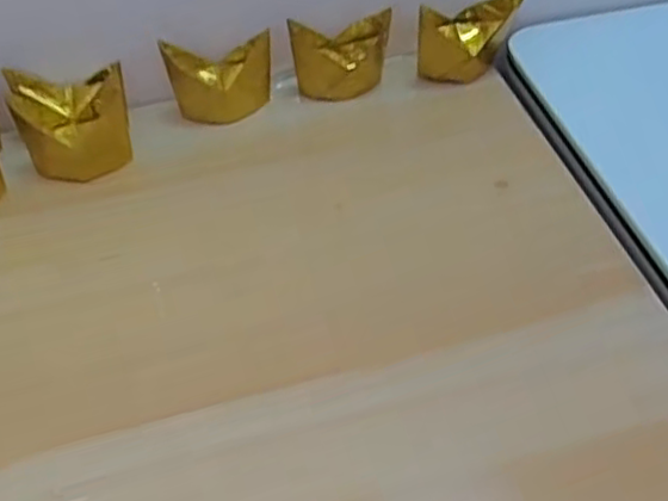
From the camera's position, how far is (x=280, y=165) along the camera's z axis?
404 millimetres

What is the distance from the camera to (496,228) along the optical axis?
0.372 meters

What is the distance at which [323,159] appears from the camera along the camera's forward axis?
0.406 m

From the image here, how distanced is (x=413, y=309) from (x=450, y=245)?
0.036 meters

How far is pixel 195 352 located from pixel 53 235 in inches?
3.64

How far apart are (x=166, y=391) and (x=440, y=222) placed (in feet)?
0.503

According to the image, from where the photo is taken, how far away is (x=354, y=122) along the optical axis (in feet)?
1.375

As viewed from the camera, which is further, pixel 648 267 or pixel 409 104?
pixel 409 104

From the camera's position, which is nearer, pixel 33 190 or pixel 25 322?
pixel 25 322

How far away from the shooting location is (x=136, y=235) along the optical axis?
0.384 metres

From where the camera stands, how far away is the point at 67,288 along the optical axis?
36.9cm

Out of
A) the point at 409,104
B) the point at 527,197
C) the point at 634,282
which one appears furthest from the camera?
the point at 409,104

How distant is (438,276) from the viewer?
375 millimetres

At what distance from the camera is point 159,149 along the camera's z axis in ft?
1.343

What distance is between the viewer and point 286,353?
378mm

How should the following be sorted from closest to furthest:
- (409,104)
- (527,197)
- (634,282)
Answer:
(634,282) < (527,197) < (409,104)

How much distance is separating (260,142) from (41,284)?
0.434ft

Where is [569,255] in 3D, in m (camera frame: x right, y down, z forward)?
(0.108, 0.002, 0.359)

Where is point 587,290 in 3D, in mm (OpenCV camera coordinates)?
(112, 17, 348)

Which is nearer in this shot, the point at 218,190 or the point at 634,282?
the point at 634,282

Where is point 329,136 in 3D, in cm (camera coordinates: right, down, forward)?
(-0.2, -6.1, 41.4)

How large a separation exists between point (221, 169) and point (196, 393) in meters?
0.116

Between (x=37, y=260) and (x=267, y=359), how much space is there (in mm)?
122
